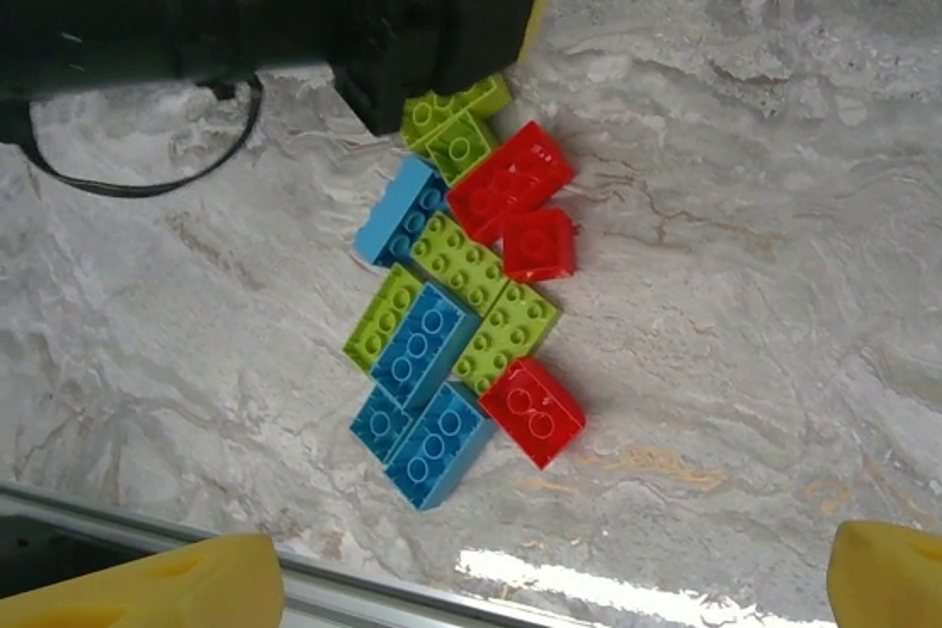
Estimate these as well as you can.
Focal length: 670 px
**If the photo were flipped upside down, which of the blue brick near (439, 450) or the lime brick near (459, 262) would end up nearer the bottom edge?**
The lime brick.

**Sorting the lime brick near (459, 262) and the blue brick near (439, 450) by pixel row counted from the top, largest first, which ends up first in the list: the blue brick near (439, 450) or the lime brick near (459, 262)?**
The blue brick.

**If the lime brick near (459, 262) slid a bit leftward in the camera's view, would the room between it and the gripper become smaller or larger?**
Larger.

